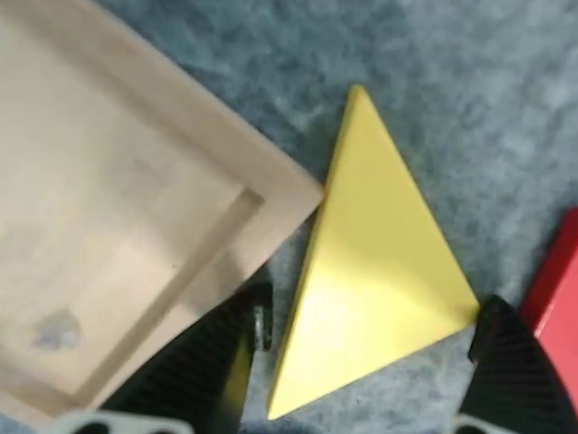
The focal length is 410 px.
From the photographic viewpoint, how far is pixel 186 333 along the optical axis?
0.315ft

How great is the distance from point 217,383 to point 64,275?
6.0cm

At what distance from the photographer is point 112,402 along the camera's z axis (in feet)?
0.253

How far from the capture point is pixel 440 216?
10.3 centimetres

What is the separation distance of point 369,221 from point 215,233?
3.9 cm

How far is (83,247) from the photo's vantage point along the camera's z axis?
11.3cm

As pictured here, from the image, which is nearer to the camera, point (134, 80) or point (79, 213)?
point (134, 80)

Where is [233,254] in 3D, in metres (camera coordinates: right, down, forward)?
(-0.014, 0.009, 0.103)

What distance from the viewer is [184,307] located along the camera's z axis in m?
0.111

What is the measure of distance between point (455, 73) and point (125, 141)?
7.6 centimetres

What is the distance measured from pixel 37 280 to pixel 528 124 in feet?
0.436

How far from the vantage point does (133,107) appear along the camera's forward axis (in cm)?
9.6

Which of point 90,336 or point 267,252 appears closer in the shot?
point 267,252

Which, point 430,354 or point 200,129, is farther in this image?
point 430,354

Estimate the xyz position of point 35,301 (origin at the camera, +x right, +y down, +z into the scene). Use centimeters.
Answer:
(-7.3, 2.4, 12.2)

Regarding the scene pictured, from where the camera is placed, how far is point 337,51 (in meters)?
0.089

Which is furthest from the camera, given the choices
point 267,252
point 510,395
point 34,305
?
point 34,305

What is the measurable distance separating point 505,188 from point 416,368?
61 mm

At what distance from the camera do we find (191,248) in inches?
4.34

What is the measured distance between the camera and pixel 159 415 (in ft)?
0.252

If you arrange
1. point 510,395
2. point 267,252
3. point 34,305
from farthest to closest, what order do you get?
point 34,305 → point 267,252 → point 510,395

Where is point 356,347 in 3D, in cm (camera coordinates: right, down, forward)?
(1.8, 3.5, 11.2)
